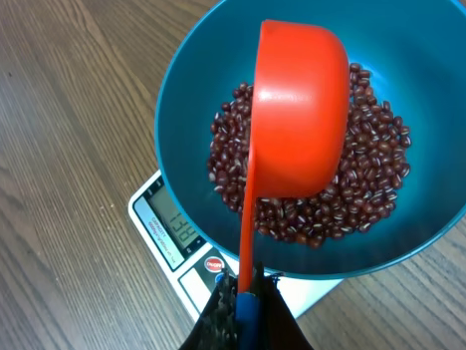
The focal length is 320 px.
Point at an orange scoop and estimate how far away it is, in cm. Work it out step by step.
Pixel: (301, 86)
Opposite edges: (249, 156), (337, 163)
Apparent size = √((337 − 249)² + (163 − 156)²) = 88 px
Actual size ≈ 2.8 cm
Depth = focal length × actual size ÷ apparent size = 320 × 2.8 ÷ 88 = 10.2 cm
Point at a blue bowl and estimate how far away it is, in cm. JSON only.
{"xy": [415, 39], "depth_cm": 18.0}
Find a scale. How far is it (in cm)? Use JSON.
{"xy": [192, 262], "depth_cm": 24.1}
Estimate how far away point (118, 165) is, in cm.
29.8
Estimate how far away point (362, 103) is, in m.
0.210
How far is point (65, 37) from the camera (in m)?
0.356
